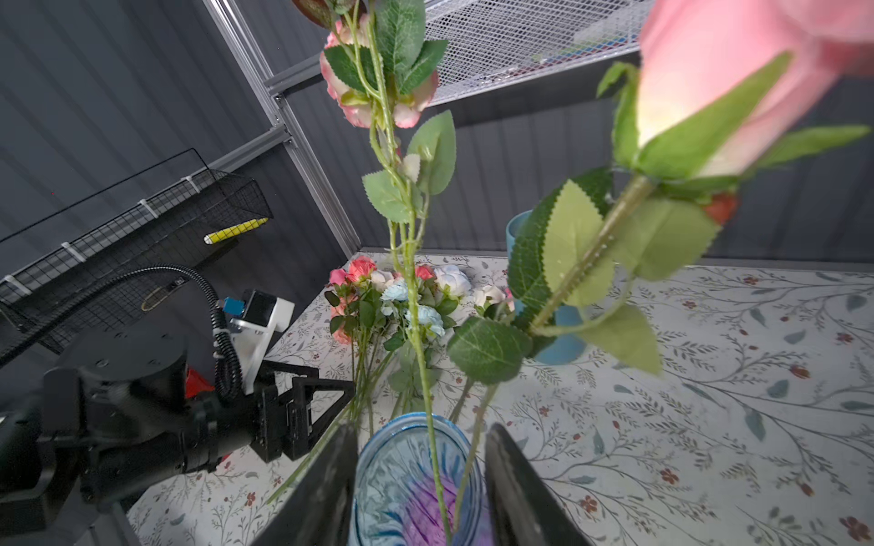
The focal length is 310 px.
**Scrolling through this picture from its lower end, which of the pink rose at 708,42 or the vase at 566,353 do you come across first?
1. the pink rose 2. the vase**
2

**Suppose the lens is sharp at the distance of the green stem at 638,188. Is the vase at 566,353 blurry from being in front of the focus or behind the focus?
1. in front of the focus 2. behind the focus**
2

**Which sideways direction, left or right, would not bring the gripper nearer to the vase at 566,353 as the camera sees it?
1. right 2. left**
2

